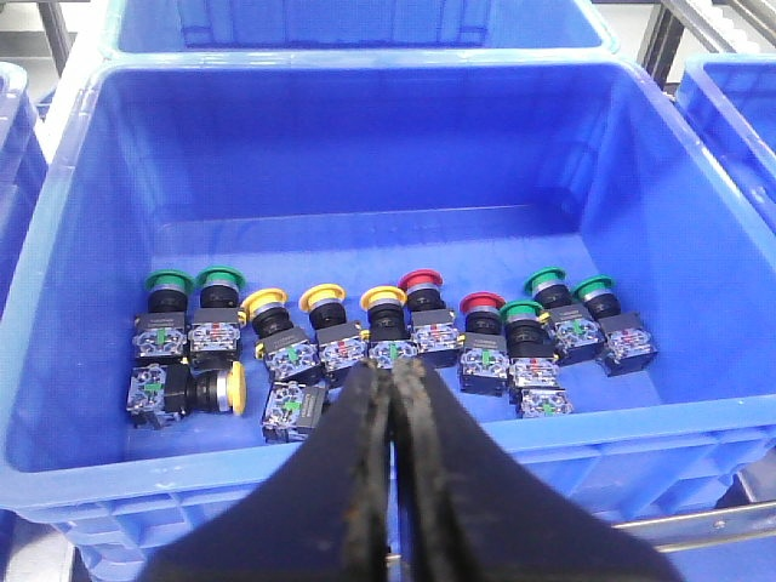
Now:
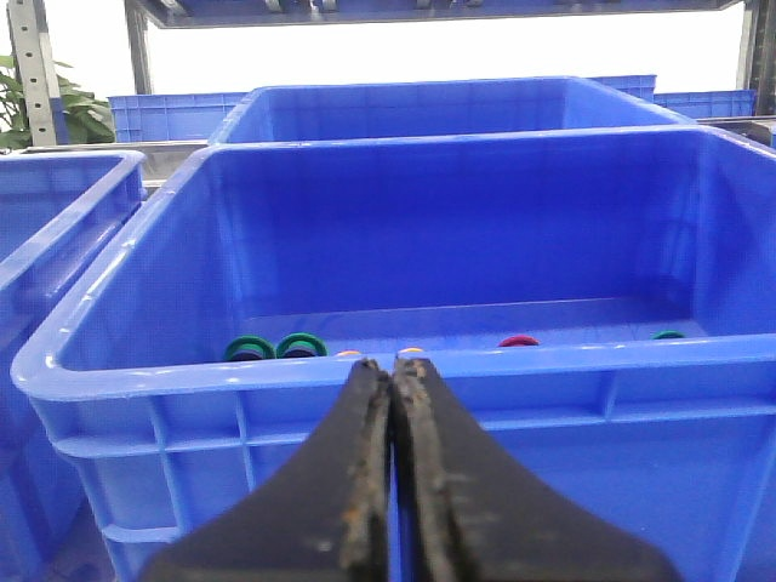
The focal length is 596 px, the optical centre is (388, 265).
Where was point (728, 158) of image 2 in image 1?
[636, 105]
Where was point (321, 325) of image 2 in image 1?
[238, 234]
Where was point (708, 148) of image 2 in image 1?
[622, 85]
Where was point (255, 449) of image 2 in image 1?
[189, 507]
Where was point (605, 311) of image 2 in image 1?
[505, 221]
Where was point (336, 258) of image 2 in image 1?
[250, 173]
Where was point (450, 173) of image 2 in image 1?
[368, 98]
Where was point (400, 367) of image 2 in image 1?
on the gripper
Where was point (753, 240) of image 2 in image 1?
[639, 192]
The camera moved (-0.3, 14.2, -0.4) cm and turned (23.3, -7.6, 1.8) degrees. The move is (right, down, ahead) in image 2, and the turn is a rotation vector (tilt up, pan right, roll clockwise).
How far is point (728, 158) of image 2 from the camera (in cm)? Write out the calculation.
Same point in image 1: (636, 105)
Lens distortion: small
Without the rotation = (636, 105) rotated by (-23.3, 7.6, -1.8) degrees = (725, 340)
Disparity in y = 340 - 158 = 182 px
Pixels from centre = 340 - 265 = 75 px
Depth = (focal length * move down - pixels from centre * move ahead) / disparity = (596 * 14.2 - 75 * (-0.4)) / 182 = (8463.2 - (-30)) / 182 = 8493.2 / 182 = 46.7 cm
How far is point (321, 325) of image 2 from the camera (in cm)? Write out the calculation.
Same point in image 1: (238, 234)
Lens distortion: small
Without the rotation = (238, 234) rotated by (-23.3, 7.6, -1.8) degrees = (317, 487)
Disparity in y = 487 - 325 = 162 px
Pixels from centre = 487 - 265 = 222 px
Depth = (focal length * move down - pixels from centre * move ahead) / disparity = (596 * 14.2 - 222 * (-0.4)) / 162 = (8463.2 - (-88.8)) / 162 = 8552 / 162 = 52.8 cm
